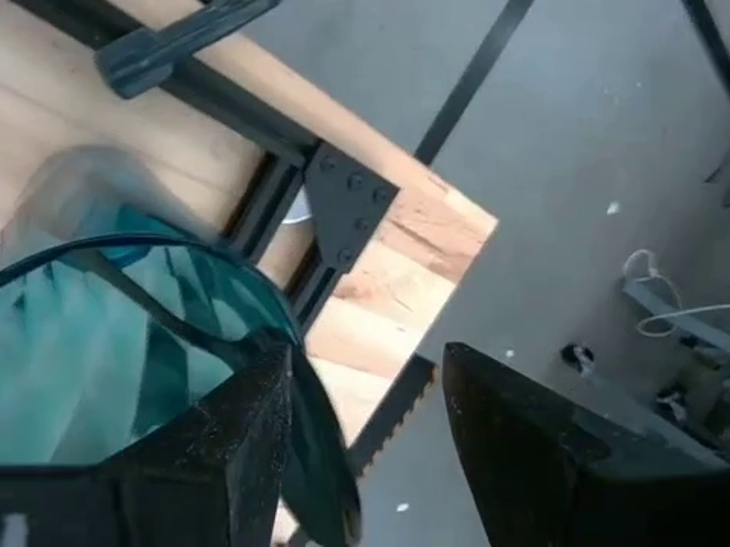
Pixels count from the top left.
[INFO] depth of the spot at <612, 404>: 2288 mm
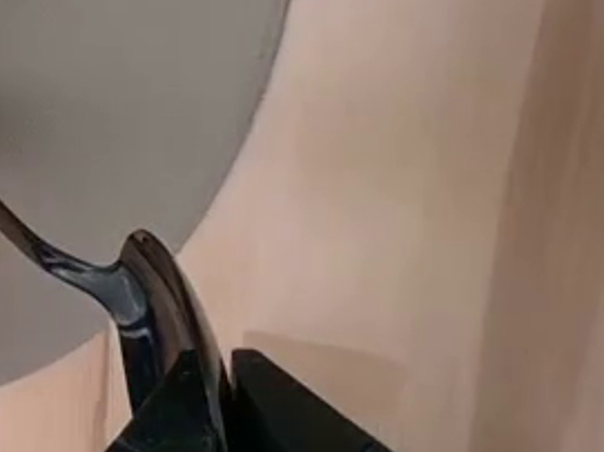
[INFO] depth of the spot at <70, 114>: 221 mm
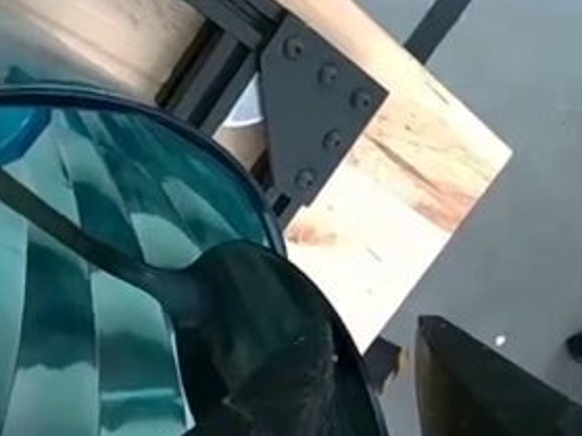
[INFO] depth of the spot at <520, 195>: 1709 mm
